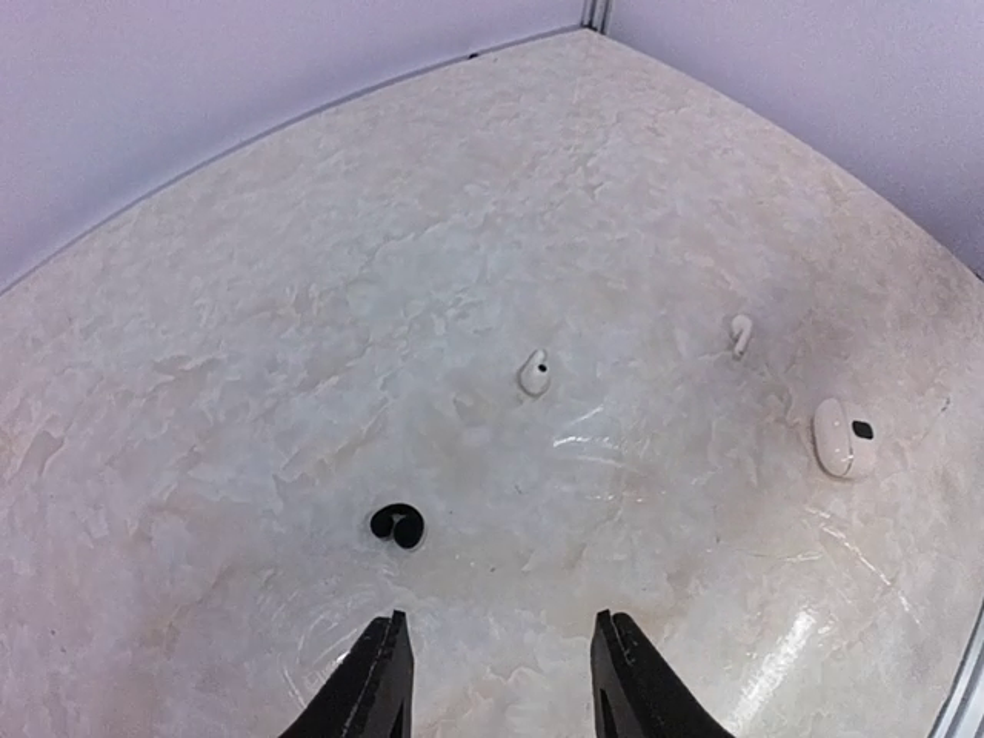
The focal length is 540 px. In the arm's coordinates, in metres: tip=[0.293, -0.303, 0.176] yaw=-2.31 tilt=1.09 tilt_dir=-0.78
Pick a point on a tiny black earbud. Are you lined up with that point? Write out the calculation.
Tiny black earbud: at (398, 525)
Going straight down, the gripper lands at: (476, 685)
Error right in the picture ≈ -0.038 m
Error up in the picture ≈ 0.078 m
Picture right, in the arm's axes = (cos(yaw), sin(yaw)) = (cos(-2.31), sin(-2.31)) = (-0.674, -0.739)
Picture up, in the arm's axes = (-sin(yaw), cos(yaw)) = (0.739, -0.674)
Move = error right * picture right + error up * picture up = -0.038 * (-0.674, -0.739) + 0.078 * (0.739, -0.674) = (0.083, -0.024) m
New position = tip + move = (0.293, -0.303) + (0.083, -0.024) = (0.376, -0.327) m
Length of the move = sqrt(0.083^2 + (-0.024)^2) = 0.086 m
Lined up (within 0.02 m)? 0.086 >= 0.02, so no
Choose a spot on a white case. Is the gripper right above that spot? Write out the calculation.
White case: at (843, 437)
Going straight down, the gripper lands at: (476, 685)
Error right in the picture ≈ 0.224 m
Error up in the picture ≈ 0.118 m
Picture right, in the arm's axes = (cos(yaw), sin(yaw)) = (cos(-2.31), sin(-2.31)) = (-0.674, -0.739)
Picture up, in the arm's axes = (-sin(yaw), cos(yaw)) = (0.739, -0.674)
Move = error right * picture right + error up * picture up = 0.224 * (-0.674, -0.739) + 0.118 * (0.739, -0.674) = (-0.064, -0.245) m
New position = tip + move = (0.293, -0.303) + (-0.064, -0.245) = (0.229, -0.548) m
Length of the move = sqrt((-0.064)^2 + (-0.245)^2) = 0.253 m
Lined up (within 0.02 m)? 0.253 >= 0.02, so no
